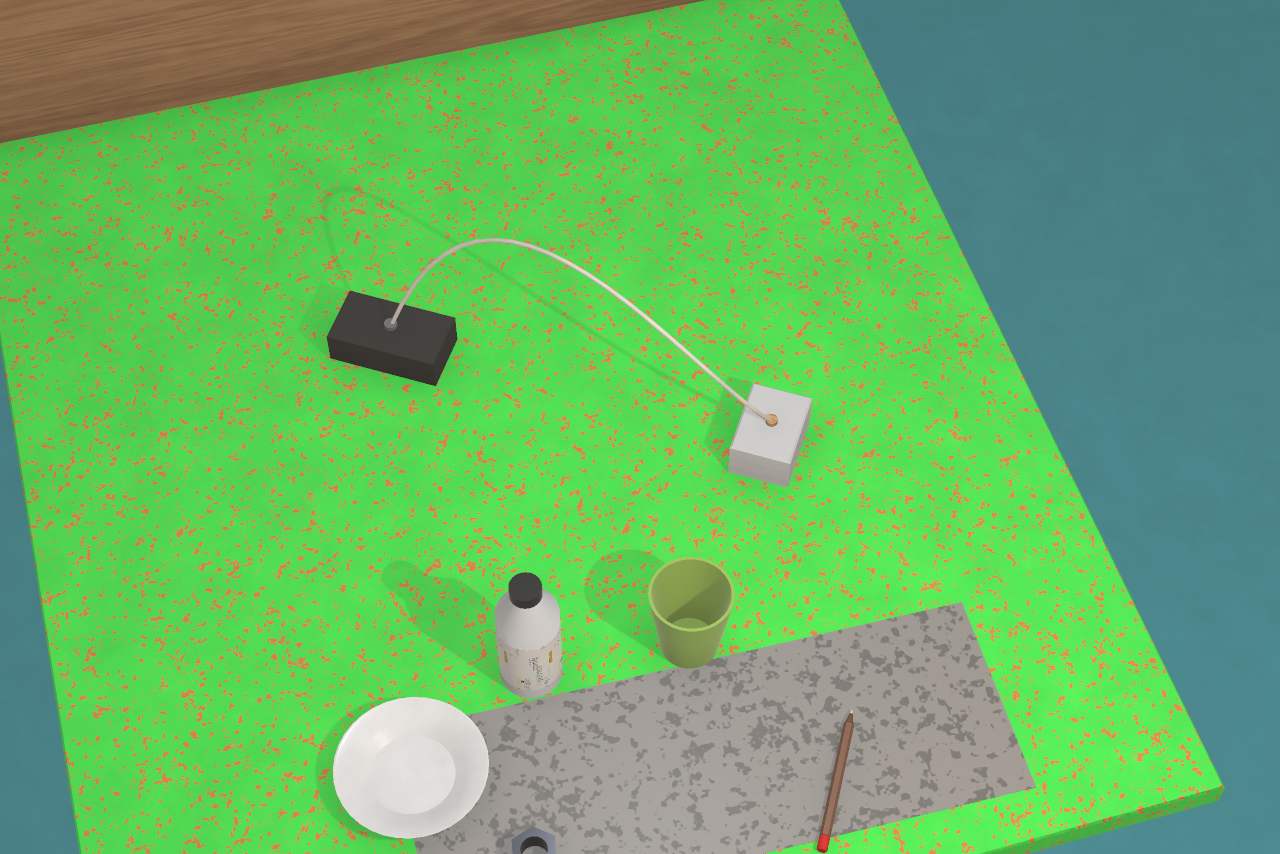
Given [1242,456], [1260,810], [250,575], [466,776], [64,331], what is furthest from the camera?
[1242,456]

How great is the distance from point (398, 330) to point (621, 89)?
0.444m

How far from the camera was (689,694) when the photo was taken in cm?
203.9

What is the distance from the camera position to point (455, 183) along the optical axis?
2403 millimetres

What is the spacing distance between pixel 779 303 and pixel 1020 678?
0.496 m

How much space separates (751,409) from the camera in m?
2.126

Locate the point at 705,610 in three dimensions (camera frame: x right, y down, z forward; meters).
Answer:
(0.062, 0.174, 2.065)

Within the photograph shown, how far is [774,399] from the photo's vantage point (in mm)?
2179

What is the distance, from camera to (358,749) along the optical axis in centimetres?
199.0

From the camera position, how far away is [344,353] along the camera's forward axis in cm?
224.5

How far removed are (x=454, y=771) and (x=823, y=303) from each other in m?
0.658

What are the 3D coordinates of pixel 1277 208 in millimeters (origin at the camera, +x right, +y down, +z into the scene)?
(975, -334, 3334)

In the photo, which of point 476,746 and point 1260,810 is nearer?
point 476,746

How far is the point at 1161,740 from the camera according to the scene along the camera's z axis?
2014 mm

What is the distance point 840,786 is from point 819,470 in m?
0.351

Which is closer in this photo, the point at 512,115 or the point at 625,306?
the point at 625,306

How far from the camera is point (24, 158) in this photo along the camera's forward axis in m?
2.420

